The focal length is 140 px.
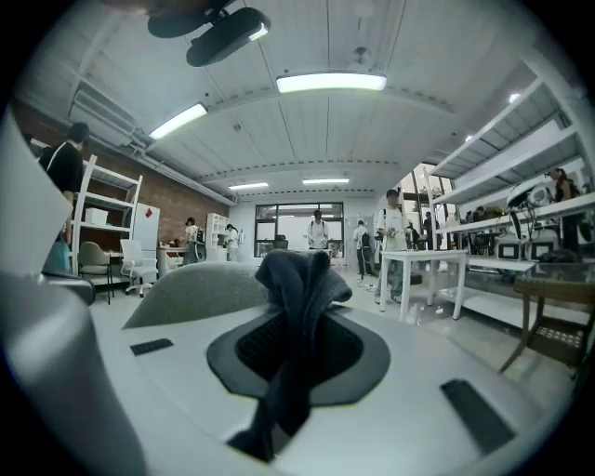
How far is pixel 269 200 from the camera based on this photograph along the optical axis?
5038 mm

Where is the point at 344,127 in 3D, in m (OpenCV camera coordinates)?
(0.751, -1.859, 2.070)

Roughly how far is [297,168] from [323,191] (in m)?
1.88

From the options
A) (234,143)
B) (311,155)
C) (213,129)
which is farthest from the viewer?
(311,155)

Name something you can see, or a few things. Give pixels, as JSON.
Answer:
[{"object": "cloth", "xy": [295, 297]}]

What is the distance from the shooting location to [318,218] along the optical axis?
9.797ft

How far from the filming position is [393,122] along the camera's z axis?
5.714 ft

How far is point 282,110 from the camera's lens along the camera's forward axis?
1.74 meters

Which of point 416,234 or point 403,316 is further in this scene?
point 416,234

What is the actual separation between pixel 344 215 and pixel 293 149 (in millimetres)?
2907

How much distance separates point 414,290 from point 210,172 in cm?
558.2

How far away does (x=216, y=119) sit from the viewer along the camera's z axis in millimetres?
1743

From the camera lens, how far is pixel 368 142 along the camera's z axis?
2.38 meters

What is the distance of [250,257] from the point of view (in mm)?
5015

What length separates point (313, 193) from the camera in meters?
4.94

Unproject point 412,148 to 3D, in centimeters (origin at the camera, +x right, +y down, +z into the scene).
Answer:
(238.4, -183.6, 227.4)

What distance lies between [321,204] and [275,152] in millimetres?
2580

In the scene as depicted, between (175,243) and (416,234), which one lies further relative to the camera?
(416,234)
